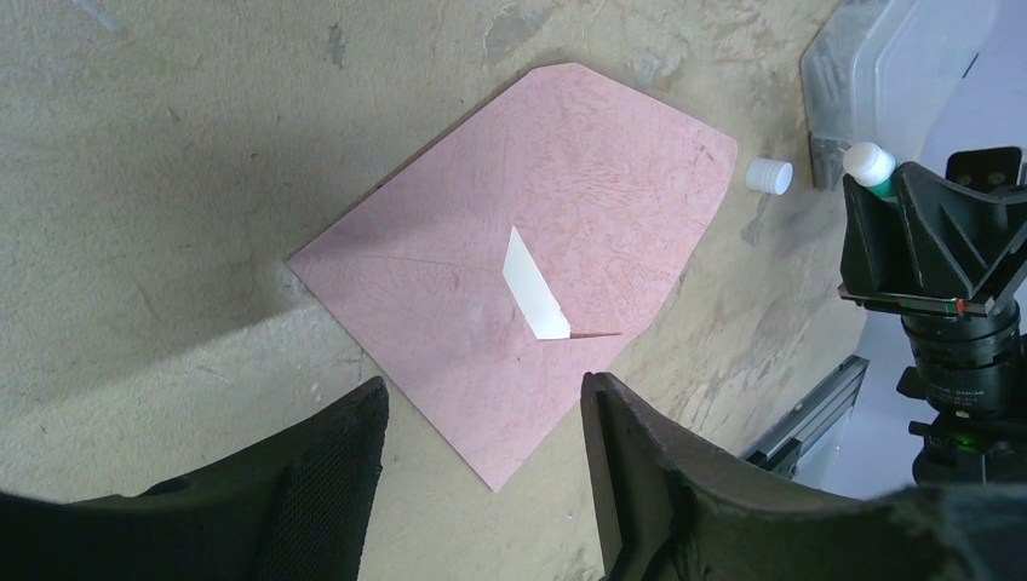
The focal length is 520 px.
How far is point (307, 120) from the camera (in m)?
0.148
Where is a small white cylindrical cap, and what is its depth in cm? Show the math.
Pixel: (768, 174)
Opposite edges: (746, 172), (791, 179)
Size in the image = √((791 - 746)² + (179 - 172)²) = 46 px
Physical size ≈ 2.7 cm
Depth = focal length · physical size / size in the image = 520 · 2.7 / 46 = 30.5 cm
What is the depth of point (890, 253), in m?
0.310
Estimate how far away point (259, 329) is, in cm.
16.0
